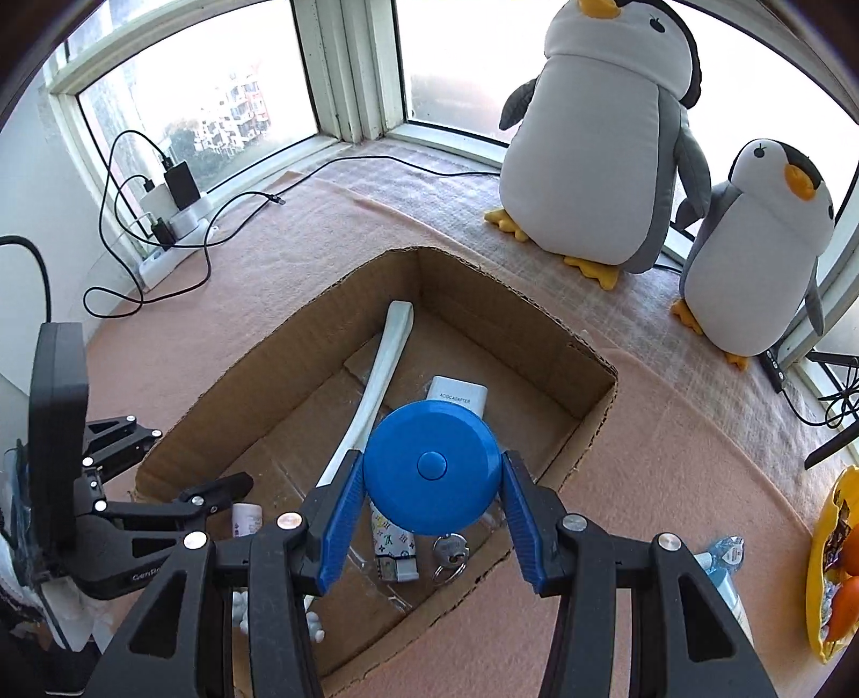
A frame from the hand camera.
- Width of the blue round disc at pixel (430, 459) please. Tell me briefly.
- 4.7 centimeters
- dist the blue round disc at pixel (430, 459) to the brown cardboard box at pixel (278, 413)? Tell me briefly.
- Somewhere around 15.0 centimeters.
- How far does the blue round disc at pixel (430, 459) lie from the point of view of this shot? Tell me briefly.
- The depth is 10.8 centimeters.
